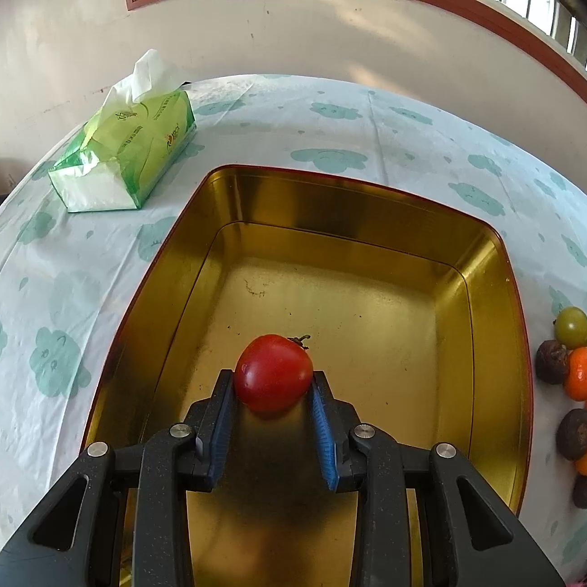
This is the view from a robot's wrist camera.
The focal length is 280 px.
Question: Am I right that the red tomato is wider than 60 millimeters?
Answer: nope

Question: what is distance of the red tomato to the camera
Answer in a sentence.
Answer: It's roughly 105 millimeters from the lens.

